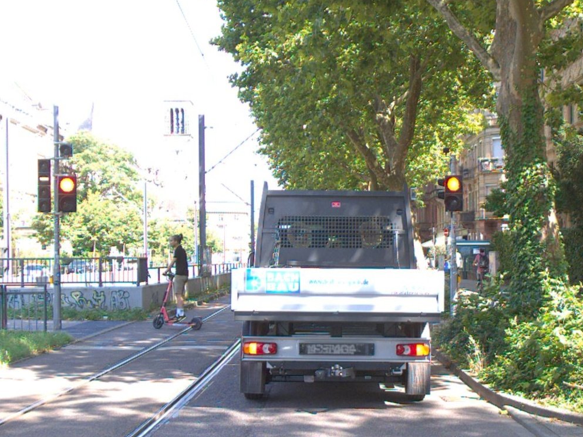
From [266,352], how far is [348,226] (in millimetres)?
2547

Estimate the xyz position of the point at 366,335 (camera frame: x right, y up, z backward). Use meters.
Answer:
(0.82, -1.23, -10.40)

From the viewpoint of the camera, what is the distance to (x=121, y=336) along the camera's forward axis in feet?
61.8

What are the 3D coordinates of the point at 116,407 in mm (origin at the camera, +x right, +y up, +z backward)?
(-1781, -1841, -9693)

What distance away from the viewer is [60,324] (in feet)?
66.7

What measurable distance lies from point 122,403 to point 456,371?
4884mm

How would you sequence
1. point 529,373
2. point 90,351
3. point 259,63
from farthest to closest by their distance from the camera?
point 259,63, point 90,351, point 529,373

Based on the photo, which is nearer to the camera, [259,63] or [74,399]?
[74,399]

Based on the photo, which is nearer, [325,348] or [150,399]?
[325,348]

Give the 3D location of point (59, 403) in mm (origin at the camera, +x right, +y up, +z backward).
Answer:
(-2449, -1865, -10086)

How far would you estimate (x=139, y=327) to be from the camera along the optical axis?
2120 centimetres

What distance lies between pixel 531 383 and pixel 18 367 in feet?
23.9

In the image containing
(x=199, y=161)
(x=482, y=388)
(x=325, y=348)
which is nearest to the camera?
(x=325, y=348)

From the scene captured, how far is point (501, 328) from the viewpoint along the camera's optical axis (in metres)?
13.1

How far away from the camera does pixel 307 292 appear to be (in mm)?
9225

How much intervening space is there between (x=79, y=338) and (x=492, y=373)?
31.1ft

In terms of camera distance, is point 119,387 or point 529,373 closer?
point 529,373

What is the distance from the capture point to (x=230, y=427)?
868 centimetres

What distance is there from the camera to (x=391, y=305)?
912 cm

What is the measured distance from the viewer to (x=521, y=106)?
573 inches

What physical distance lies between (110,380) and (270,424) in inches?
151

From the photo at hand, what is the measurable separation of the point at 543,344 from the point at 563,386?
53cm

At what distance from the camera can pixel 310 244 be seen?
11.6 metres
